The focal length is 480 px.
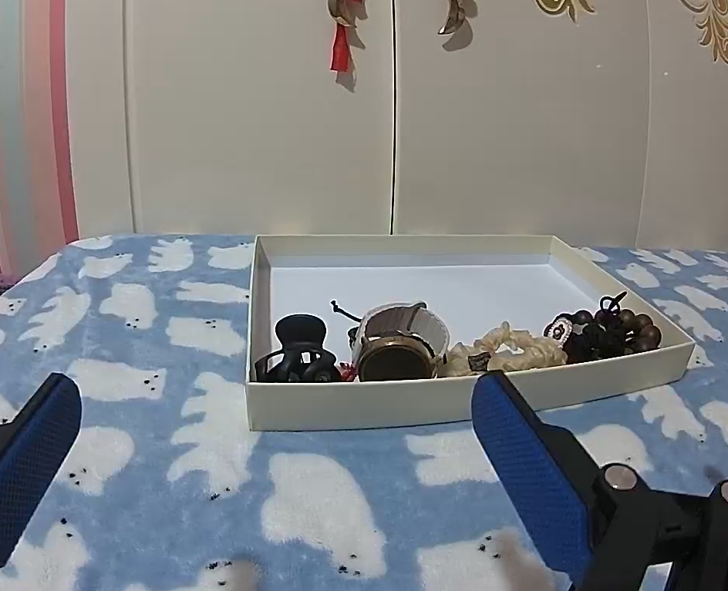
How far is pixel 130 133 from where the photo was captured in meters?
0.484

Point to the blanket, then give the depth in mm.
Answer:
[119, 339], 313 mm

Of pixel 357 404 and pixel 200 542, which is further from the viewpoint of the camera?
pixel 357 404

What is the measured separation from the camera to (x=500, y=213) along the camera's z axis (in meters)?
0.584

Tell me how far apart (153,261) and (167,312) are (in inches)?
4.46

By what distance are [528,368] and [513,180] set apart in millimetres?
354

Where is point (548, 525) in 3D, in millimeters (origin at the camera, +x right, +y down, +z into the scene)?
(37, 44, 79)

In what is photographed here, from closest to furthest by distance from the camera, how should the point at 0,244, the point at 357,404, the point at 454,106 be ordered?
1. the point at 357,404
2. the point at 454,106
3. the point at 0,244

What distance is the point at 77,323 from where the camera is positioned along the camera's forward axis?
0.322 m

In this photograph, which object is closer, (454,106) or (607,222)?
(454,106)

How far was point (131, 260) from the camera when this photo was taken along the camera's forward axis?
1.459 ft

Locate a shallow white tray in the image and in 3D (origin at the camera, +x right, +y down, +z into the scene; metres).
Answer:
(459,406), at (0.056, 0.064, 0.266)

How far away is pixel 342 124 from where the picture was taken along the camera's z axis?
517 millimetres

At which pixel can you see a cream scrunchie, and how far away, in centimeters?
[509,350], 29.0 centimeters

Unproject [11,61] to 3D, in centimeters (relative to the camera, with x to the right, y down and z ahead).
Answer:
(-87.7, -58.9, 85.1)

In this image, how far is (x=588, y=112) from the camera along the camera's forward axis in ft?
1.815

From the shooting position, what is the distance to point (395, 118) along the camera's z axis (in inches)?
20.47

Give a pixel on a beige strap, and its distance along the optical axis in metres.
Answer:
[399, 344], 0.265 metres

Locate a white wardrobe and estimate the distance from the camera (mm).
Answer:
[389,61], 495 mm

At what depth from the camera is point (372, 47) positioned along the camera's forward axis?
1.598 feet

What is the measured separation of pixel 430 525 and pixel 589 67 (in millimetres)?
583

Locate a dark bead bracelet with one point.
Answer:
(621, 333)

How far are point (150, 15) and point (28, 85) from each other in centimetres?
77.6
